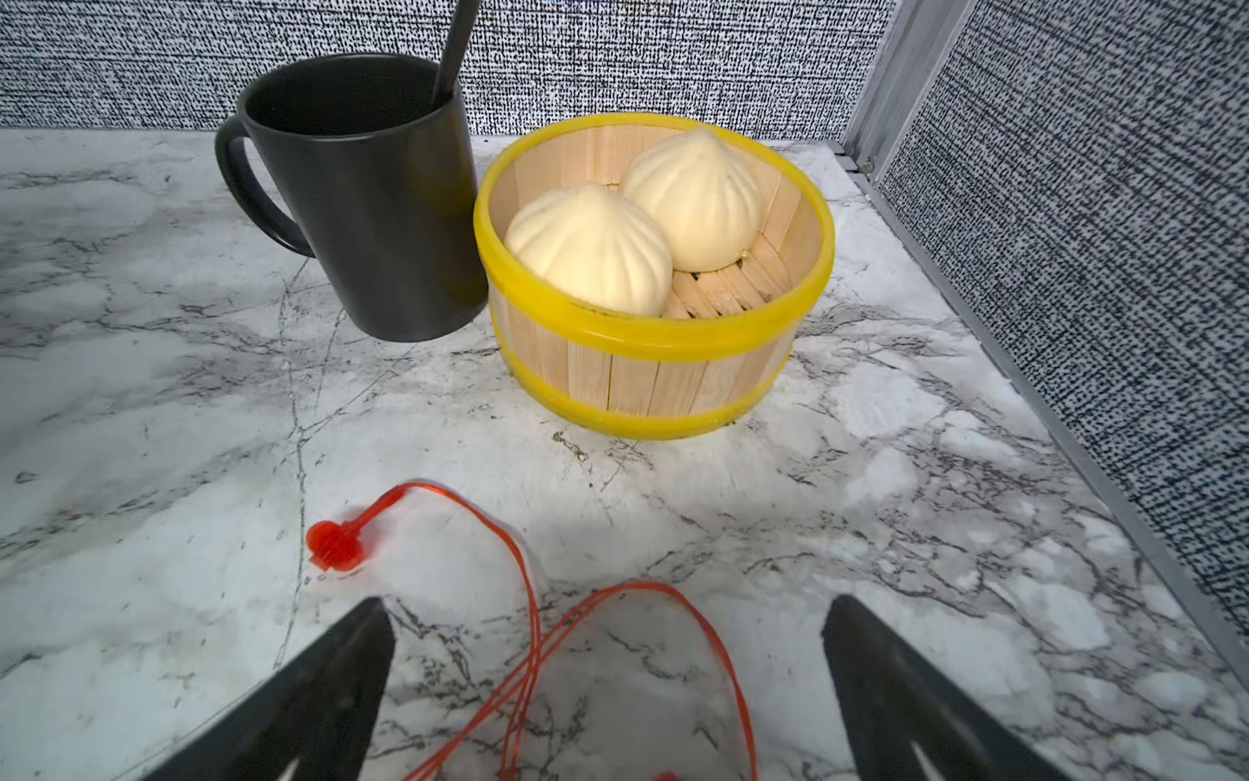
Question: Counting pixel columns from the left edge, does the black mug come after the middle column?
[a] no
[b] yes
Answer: a

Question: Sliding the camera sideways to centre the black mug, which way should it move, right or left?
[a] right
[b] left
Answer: b

